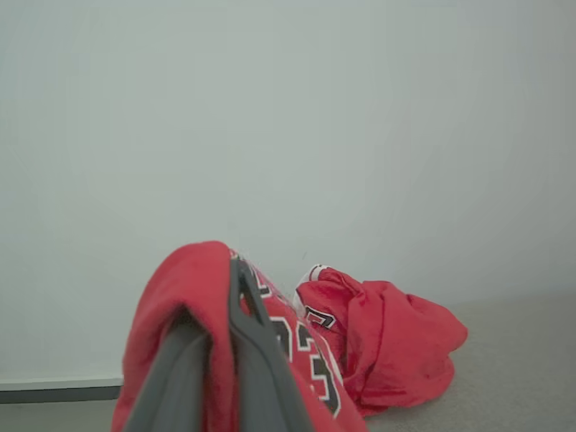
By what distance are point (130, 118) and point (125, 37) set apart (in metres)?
0.136

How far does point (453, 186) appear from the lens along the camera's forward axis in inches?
31.60

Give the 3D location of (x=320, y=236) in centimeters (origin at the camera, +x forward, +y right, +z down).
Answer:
(77.5, 6.6, 4.4)

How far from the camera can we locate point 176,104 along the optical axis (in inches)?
25.75

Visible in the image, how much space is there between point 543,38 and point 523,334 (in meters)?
0.601

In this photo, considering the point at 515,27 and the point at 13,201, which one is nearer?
the point at 13,201

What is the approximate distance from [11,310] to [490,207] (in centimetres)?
106.9

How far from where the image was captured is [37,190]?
2.072 ft

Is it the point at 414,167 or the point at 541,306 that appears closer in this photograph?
the point at 541,306

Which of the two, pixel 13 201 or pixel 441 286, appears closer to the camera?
pixel 13 201

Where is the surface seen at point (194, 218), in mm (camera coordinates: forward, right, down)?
(710, -195, 4)

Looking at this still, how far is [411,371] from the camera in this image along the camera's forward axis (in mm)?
330

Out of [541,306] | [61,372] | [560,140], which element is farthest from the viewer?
[560,140]

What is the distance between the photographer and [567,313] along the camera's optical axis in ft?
1.683

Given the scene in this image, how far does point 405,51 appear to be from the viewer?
2.359ft

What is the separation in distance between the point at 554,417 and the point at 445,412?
89 mm

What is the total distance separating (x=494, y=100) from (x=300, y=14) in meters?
0.417

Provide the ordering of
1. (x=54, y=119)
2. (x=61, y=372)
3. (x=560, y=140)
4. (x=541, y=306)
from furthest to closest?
(x=560, y=140) → (x=61, y=372) → (x=54, y=119) → (x=541, y=306)

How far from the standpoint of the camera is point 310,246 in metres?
0.776

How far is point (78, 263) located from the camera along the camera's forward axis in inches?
26.77

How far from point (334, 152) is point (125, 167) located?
16.28 inches

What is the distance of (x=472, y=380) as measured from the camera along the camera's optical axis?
37.7cm

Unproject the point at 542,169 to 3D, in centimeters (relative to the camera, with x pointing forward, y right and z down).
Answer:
(83.2, 52.8, -9.5)
